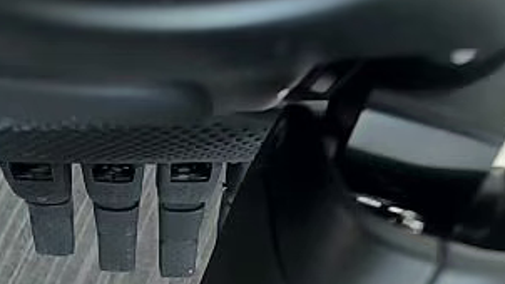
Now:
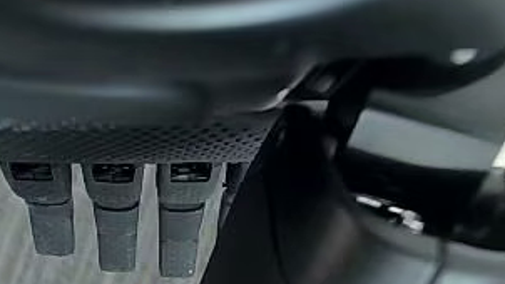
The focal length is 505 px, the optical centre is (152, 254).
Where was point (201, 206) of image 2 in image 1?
on the gripper
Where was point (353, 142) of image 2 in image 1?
on the gripper
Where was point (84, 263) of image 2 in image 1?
hidden
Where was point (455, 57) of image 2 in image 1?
on the gripper
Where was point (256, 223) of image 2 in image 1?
on the gripper
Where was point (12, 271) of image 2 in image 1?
out of view
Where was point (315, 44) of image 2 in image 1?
on the gripper
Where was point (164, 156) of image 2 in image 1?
on the gripper
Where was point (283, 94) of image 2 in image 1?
on the gripper
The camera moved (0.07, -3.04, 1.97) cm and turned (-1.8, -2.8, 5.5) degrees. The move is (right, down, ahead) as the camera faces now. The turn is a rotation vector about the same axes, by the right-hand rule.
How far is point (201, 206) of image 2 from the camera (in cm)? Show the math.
Match in image 1: it moves with the camera, so can't triangulate
Estimated depth ~ 15.9 cm
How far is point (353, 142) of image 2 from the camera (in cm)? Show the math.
Match in image 1: it moves with the camera, so can't triangulate
Estimated depth ~ 5.9 cm
